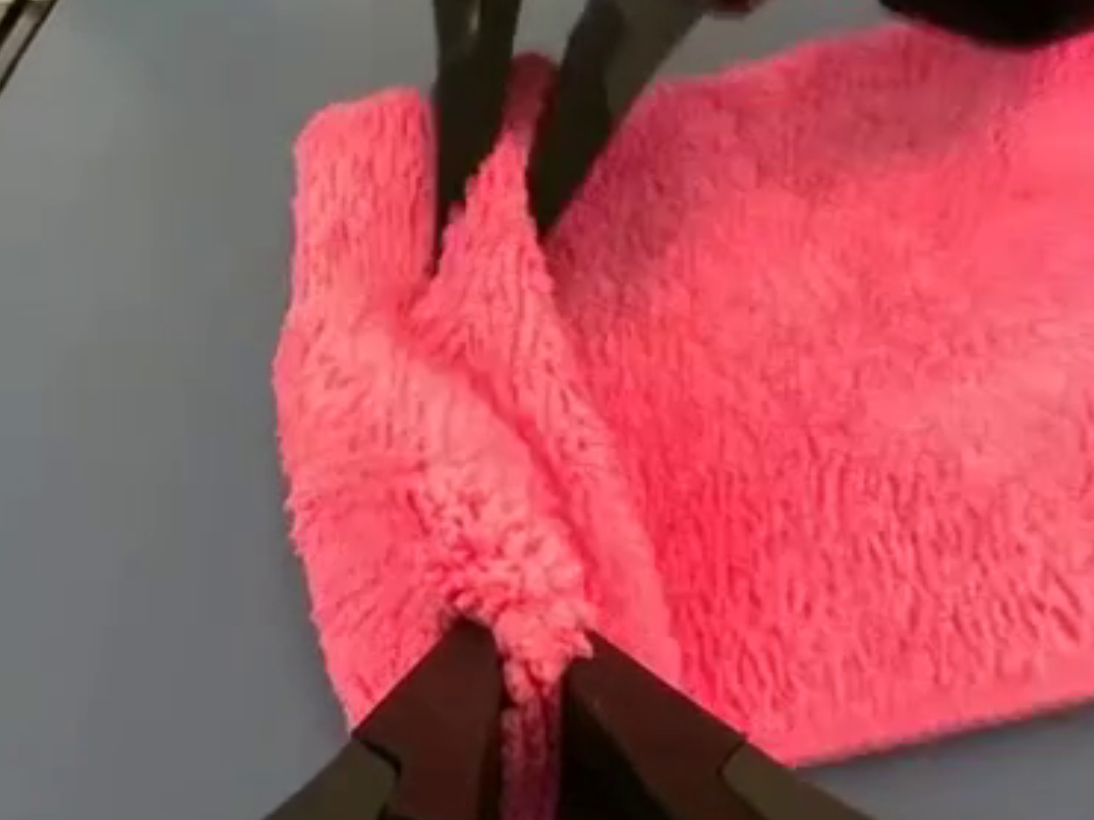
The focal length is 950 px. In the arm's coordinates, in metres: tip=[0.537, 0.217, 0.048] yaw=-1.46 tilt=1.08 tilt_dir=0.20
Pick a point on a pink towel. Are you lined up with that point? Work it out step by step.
Pink towel: pixel (880, 432)
Spot straight below the gripper: (519, 662)
Gap right in the image ≈ 0.060 m
Gap up in the image ≈ 0.051 m
Image right, in the arm's axes = (cos(yaw), sin(yaw)) = (cos(-1.46), sin(-1.46)) = (0.111, -0.994)
Image up, in the arm's axes = (-sin(yaw), cos(yaw)) = (0.994, 0.111)
Move = gap right · image right + gap up · image up = 0.060 · (0.111, -0.994) + 0.051 · (0.994, 0.111) = (0.057, -0.054) m
New position = tip + move = (0.537, 0.217) + (0.057, -0.054) = (0.594, 0.163) m
Length of the move = √(0.057² + (-0.054)²) = 0.079 m
Lined up (within 0.02 m)? 0.079 ≥ 0.02, so no
